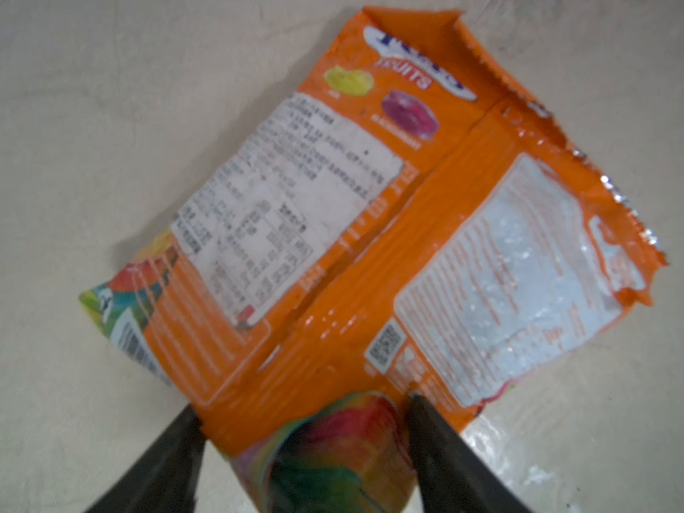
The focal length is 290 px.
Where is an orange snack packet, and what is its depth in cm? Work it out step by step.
Location: (409, 246)
Endpoints: (203, 426), (550, 116)
Size in pixels = √((550 − 203)² + (426 − 116)²) = 465 px
Actual size ≈ 12.7 cm
Depth = focal length × actual size / size in pixels = 290 × 12.7 / 465 = 7.9 cm
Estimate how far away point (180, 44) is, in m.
0.115
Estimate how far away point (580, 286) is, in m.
0.080
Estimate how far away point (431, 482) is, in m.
0.065
